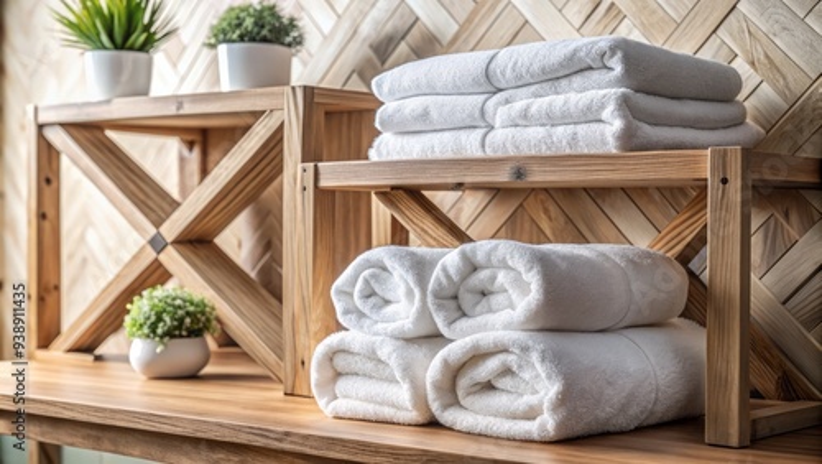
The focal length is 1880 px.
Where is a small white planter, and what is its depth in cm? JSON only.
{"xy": [170, 357], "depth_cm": 199.7}
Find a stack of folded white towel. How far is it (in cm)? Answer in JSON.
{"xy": [559, 102], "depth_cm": 167.0}
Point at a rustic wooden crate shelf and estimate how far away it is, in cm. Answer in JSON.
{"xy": [204, 209], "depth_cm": 206.4}
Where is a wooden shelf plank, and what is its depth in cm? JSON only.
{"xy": [521, 173], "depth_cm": 166.5}
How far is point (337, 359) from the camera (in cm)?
171.5
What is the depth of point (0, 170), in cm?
251.4
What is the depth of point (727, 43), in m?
1.808
